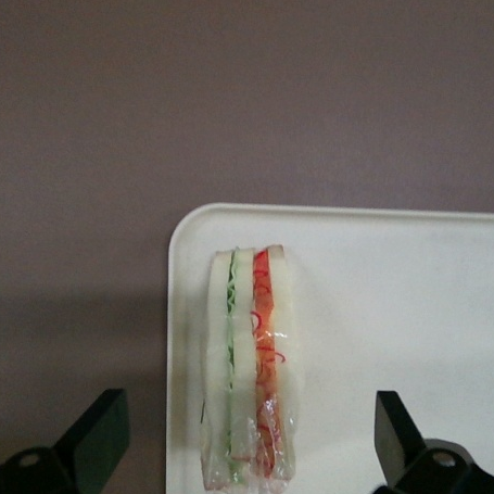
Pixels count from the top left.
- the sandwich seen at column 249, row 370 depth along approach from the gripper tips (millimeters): 67
